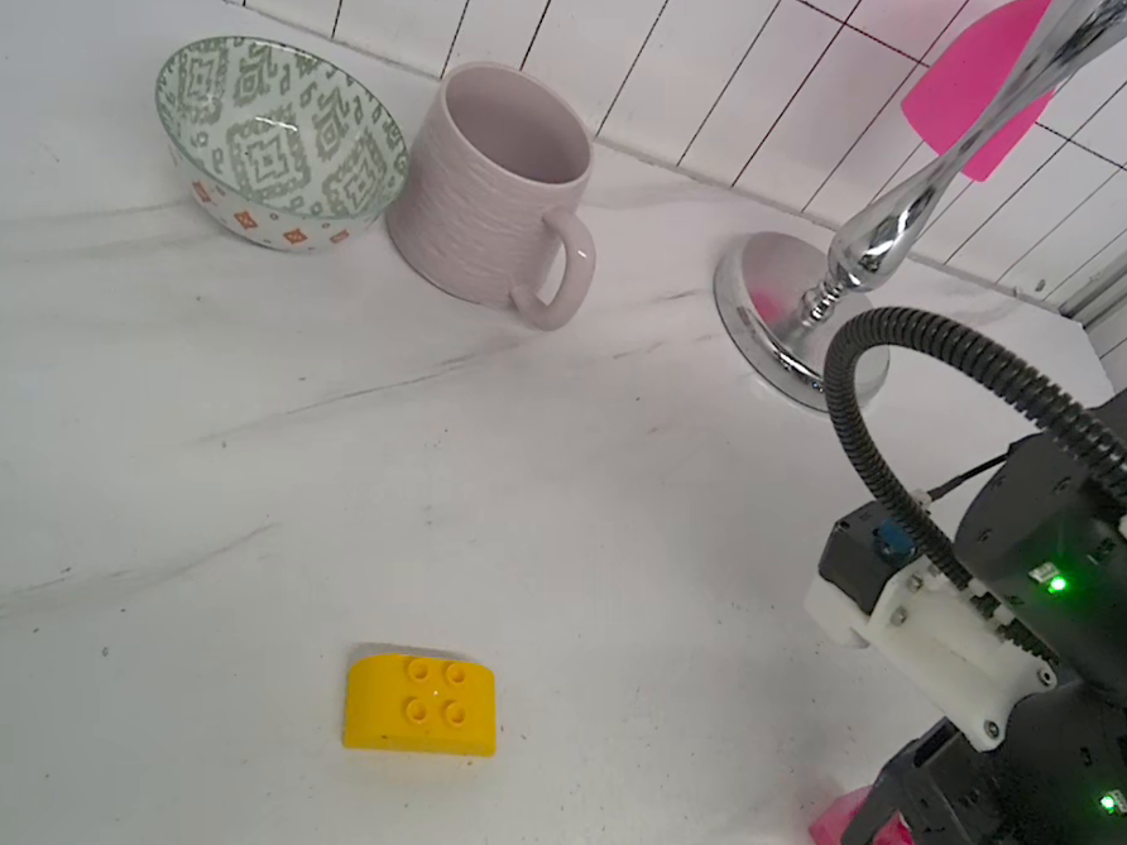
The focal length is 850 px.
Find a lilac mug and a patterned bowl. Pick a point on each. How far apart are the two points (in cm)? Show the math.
Lilac mug: pixel (482, 221), depth ~ 44.5 cm
Patterned bowl: pixel (287, 142), depth ~ 44.4 cm
Difference in the image plane ~ 10.9 cm
Depth difference = 44.5 - 44.4 = 0.1 cm
Straight-line distance = sqrt(difference in the image plane**2 + depth difference**2) = sqrt(10.9**2 + 0.1**2) = 10.9 cm
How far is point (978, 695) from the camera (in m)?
0.30
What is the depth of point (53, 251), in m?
0.38
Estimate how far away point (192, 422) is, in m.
0.37
